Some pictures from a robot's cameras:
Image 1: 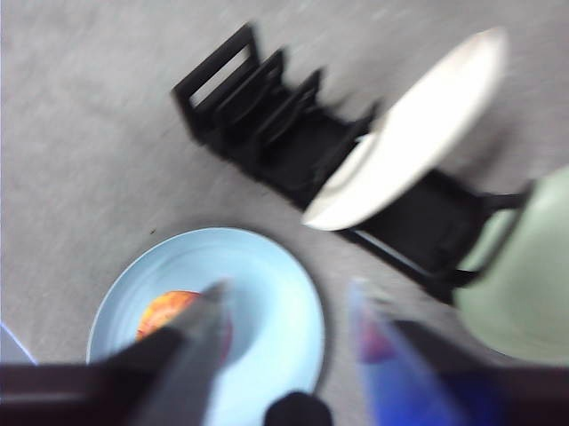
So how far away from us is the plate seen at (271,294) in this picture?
0.376 m
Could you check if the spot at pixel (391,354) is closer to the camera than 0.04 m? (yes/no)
no
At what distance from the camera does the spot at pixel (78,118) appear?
0.487 m
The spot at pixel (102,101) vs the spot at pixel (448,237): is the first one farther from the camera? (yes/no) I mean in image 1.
yes
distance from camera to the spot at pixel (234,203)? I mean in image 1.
0.428 m
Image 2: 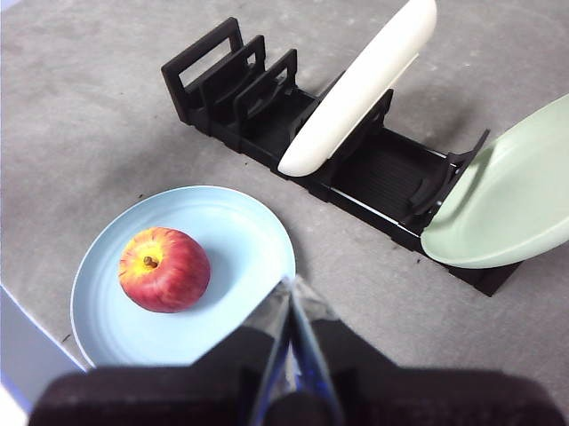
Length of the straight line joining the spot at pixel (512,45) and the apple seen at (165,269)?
0.540 m
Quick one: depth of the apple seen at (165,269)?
0.319 m
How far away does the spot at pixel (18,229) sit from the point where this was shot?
0.427 m
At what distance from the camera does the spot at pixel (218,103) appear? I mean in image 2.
0.477 m
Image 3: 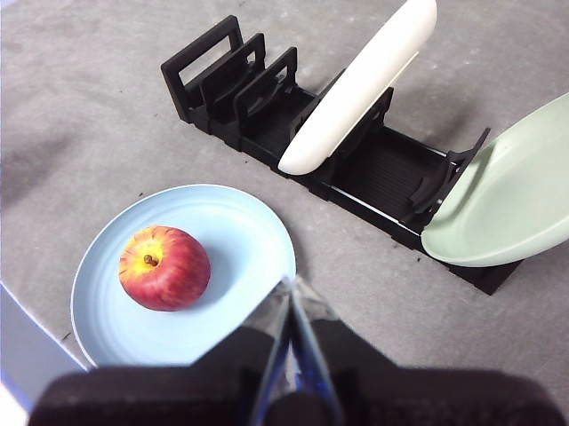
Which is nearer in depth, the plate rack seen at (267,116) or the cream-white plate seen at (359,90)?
the cream-white plate
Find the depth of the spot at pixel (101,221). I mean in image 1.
0.424 m
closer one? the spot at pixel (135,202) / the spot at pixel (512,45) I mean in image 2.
the spot at pixel (135,202)
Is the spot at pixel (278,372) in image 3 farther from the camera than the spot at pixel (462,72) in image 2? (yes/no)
no
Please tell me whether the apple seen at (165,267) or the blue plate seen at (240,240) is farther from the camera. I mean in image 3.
the blue plate
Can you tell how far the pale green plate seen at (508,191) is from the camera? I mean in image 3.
0.360 m
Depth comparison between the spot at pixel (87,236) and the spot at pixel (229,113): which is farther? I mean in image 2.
the spot at pixel (229,113)
